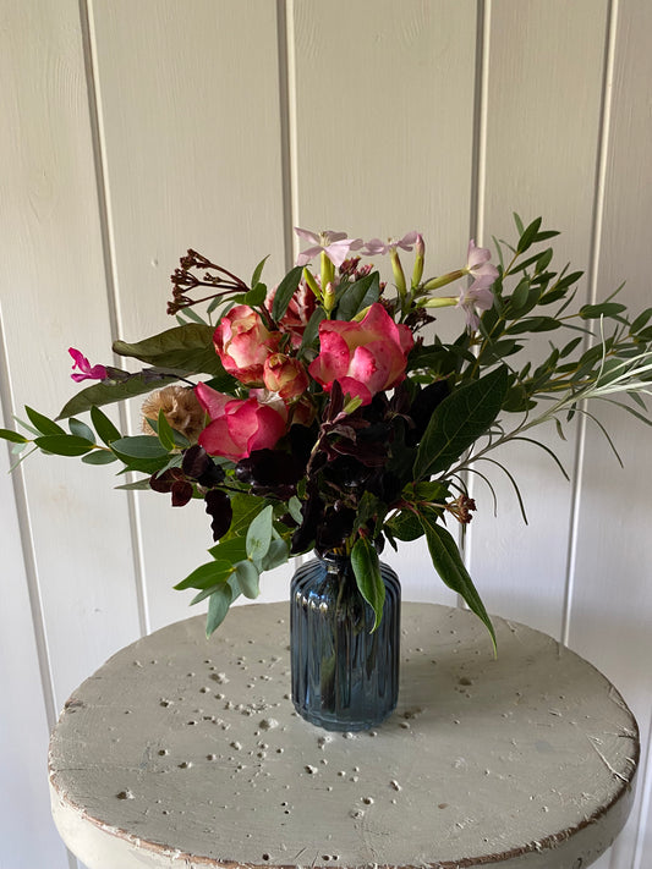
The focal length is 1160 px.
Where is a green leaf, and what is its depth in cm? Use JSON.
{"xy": [453, 567], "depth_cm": 70.0}
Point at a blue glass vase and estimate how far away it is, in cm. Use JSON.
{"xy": [343, 647], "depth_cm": 79.5}
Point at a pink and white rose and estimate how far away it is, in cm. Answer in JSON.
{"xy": [362, 353], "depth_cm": 66.3}
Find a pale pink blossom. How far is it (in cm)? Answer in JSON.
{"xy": [327, 246], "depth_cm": 72.3}
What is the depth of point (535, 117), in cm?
93.3
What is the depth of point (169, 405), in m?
0.721
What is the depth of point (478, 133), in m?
0.942
